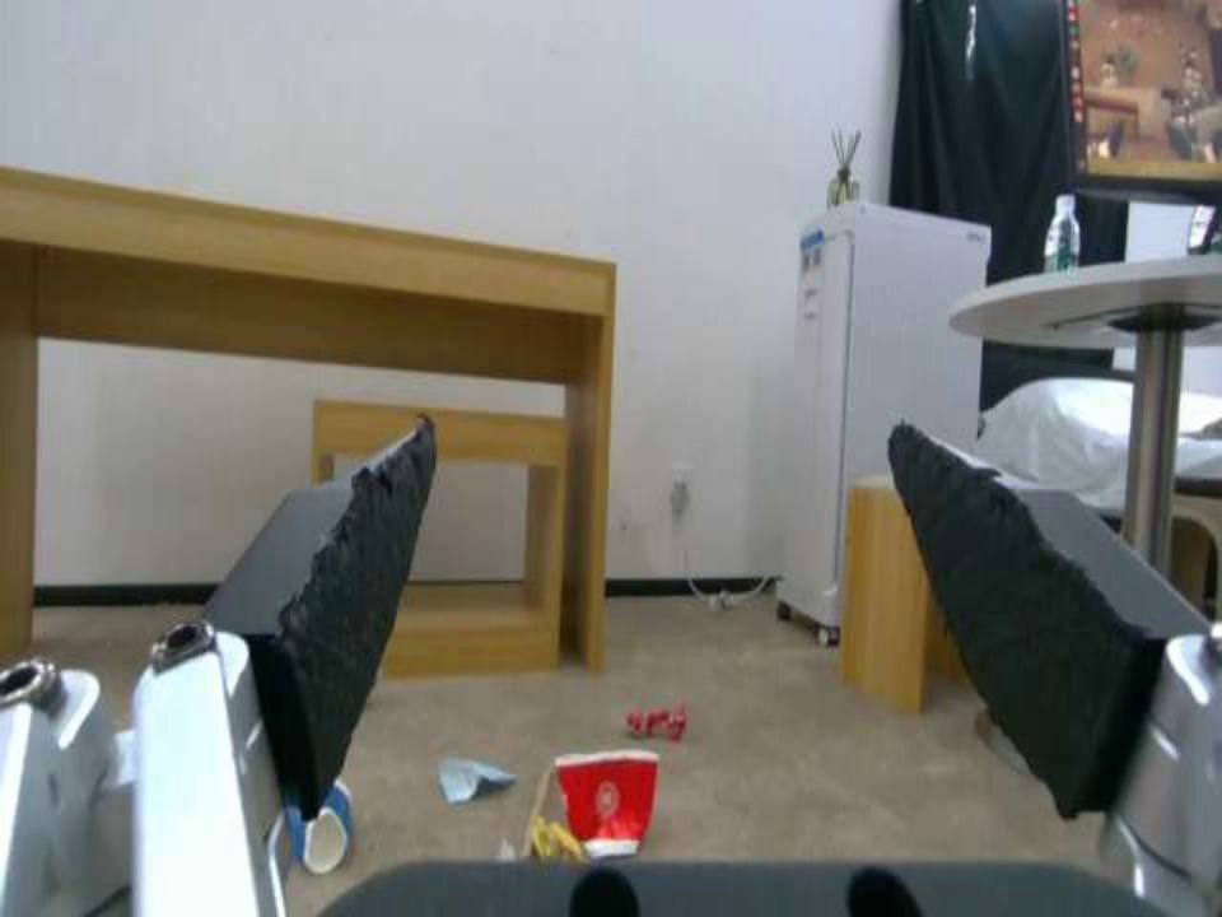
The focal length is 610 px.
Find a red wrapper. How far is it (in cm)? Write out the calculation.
Position in the image: (609, 787)
Edges: (567, 807), (653, 800)
Span in the image = √((653 − 567)² + (807 − 800)²) = 86 px
Actual span ≈ 13.3 cm
Depth = focal length × actual span ÷ span in the image = 610 × 13.3 ÷ 86 = 94.3 cm
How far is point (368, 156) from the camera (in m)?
1.96
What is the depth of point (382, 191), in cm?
198.2
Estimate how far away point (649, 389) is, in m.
2.28
